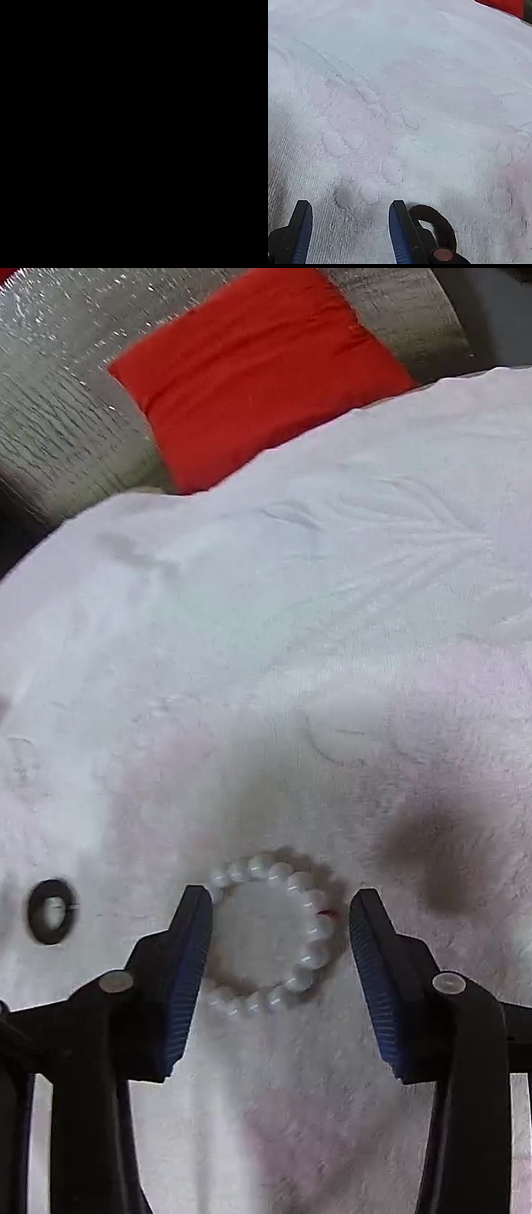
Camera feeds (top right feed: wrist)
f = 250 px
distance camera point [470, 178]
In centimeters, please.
Maybe 20.3 cm.

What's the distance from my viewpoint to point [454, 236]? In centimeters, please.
It's 17.3 cm away.

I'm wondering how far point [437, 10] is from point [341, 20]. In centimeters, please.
That's roughly 15.4 cm.

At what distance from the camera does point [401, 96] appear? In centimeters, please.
Around 23.5 cm.

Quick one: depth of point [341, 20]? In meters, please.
Roughly 0.311 m from the viewpoint.

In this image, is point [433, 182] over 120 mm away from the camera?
yep

